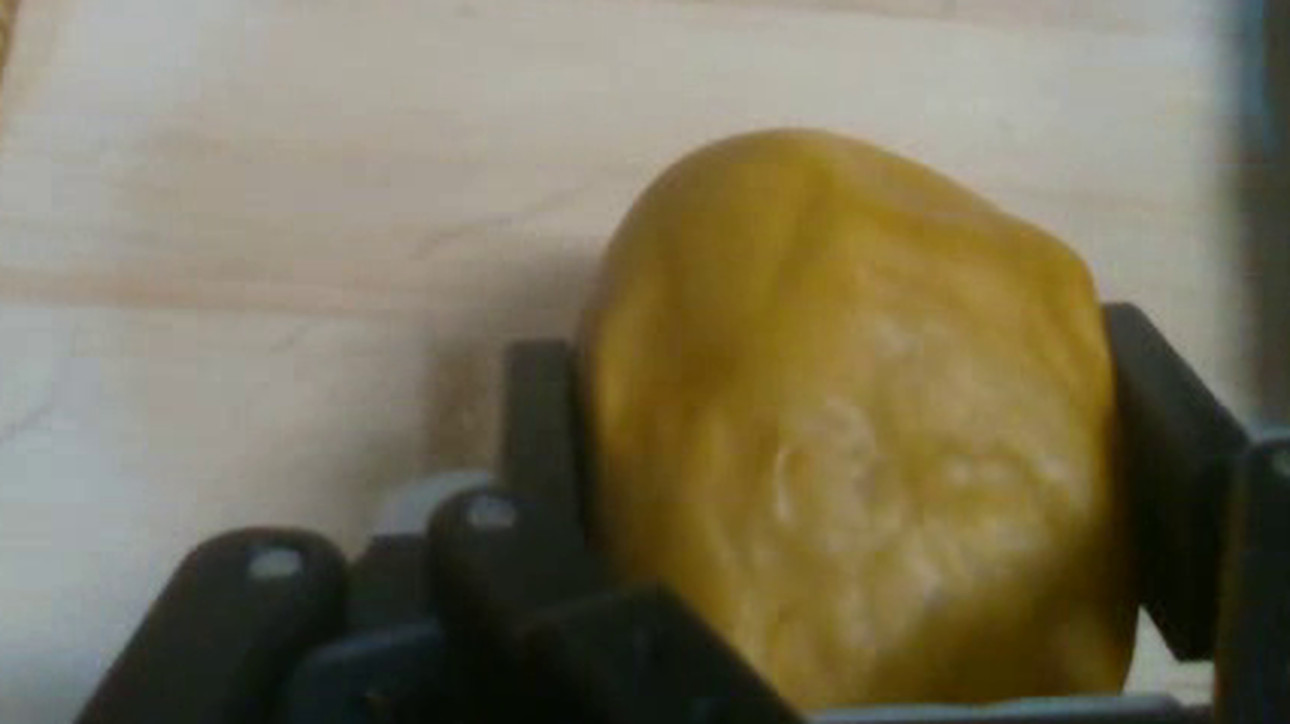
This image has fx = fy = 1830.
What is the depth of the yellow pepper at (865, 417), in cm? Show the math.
Physical span ≈ 4.5 cm
Endpoints: (592, 438), (1111, 399)
Apparent span = √((1111 - 592)² + (438 - 399)²) = 520 px
Distance from the camera = focal length × physical span / apparent span = 1830 × 4.5 / 520 = 15.8 cm
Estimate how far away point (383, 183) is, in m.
0.244
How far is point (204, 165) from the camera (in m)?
0.244
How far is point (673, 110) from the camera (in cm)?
24.8
